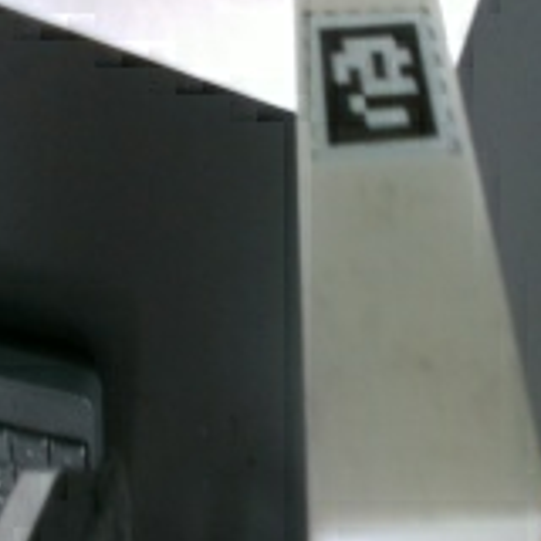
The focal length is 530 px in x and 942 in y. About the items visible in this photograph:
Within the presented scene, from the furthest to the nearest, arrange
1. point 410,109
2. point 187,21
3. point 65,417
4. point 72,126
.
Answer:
1. point 65,417
2. point 72,126
3. point 187,21
4. point 410,109

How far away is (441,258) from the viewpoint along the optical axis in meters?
0.082

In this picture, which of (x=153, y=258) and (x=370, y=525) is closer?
(x=370, y=525)

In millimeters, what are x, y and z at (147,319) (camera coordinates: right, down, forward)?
(-62, 14, 277)

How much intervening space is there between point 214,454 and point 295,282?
3.96 inches

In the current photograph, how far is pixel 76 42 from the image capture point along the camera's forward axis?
8.20 inches

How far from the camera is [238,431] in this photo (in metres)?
0.318

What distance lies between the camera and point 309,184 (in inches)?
3.57

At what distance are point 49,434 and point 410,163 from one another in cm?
25.4

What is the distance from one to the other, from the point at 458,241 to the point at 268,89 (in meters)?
0.104

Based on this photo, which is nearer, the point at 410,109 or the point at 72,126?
the point at 410,109

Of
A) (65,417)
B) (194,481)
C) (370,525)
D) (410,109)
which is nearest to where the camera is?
(370,525)

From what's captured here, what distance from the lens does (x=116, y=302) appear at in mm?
271

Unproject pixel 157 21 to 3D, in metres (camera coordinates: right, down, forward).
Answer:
(-0.035, -0.044, 0.168)

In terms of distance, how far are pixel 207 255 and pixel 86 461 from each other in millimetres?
105

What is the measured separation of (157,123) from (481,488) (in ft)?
0.587

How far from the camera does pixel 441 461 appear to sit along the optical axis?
7.0cm

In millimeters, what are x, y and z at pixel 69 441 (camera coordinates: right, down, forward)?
(-105, 50, 296)

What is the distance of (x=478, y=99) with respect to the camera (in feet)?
0.695

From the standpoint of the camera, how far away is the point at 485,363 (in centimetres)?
7.4

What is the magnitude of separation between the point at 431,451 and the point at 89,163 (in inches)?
7.66

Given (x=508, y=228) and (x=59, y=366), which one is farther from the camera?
(x=59, y=366)

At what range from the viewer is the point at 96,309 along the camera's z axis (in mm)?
274
